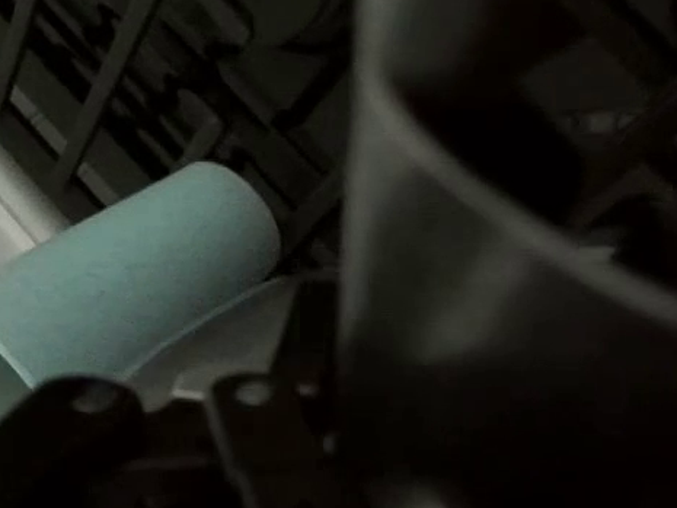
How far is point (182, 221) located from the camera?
411 millimetres

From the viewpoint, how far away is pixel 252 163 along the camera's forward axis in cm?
44.2

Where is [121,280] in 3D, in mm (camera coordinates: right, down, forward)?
(-79, 10, 383)

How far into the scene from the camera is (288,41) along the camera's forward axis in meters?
0.397

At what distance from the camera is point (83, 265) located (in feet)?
1.247

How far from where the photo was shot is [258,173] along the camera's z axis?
0.443 meters

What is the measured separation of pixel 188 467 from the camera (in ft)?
0.389

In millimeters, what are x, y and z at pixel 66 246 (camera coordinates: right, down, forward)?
(-101, -3, 389)

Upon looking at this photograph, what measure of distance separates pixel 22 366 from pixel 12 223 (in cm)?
30.3

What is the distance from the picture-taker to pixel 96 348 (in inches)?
14.32

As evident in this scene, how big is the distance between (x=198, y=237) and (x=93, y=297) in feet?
0.180

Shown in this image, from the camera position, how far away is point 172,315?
39.3cm

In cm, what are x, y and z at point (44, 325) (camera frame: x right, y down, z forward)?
(-10.0, 2.5, 35.5)

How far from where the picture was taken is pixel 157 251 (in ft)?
1.307
